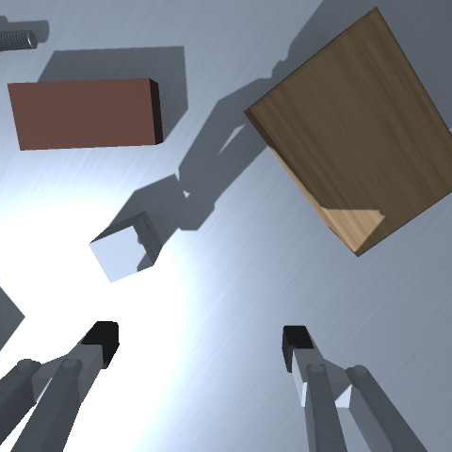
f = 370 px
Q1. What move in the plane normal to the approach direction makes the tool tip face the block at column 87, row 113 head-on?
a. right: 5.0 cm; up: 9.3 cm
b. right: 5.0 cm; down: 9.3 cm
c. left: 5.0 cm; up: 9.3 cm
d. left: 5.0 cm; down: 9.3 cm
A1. c

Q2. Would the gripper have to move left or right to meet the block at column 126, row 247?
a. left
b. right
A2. a

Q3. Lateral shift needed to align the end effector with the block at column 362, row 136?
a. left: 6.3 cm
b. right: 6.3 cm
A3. b

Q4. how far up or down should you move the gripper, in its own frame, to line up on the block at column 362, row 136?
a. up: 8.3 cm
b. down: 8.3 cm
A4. a

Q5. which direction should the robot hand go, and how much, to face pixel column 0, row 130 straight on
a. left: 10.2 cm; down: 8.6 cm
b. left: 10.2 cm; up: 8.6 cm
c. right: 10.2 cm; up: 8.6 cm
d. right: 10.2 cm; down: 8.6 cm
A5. b

